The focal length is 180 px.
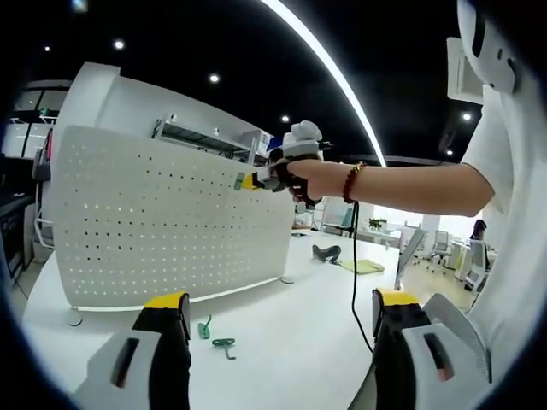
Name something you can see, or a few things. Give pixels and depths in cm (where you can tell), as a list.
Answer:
- black cable [355,268]
- pegboard [162,222]: 31.8 cm
- white table [291,342]: 30.6 cm

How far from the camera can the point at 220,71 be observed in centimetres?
210.2

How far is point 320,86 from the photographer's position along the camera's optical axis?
7.843 feet

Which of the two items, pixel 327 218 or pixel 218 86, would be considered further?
pixel 327 218

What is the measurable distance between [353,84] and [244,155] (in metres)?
2.296

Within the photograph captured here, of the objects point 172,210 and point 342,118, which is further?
point 342,118

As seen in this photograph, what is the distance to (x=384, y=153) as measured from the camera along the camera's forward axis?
169.08 inches

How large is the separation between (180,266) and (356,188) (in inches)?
15.39

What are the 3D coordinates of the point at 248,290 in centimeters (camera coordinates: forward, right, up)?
(51.6, -9.3, -25.2)

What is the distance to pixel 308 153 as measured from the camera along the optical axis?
0.312m

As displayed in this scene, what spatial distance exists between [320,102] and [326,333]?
3.418 metres

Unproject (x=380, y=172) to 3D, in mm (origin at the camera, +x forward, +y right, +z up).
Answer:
(225, 146, 52)

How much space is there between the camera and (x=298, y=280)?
0.656m

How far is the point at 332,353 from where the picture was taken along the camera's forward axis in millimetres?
270

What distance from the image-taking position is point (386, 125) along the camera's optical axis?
2964mm

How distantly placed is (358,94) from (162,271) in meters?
3.245

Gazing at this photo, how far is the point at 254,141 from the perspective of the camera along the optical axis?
289.6 cm

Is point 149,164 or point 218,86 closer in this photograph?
point 149,164
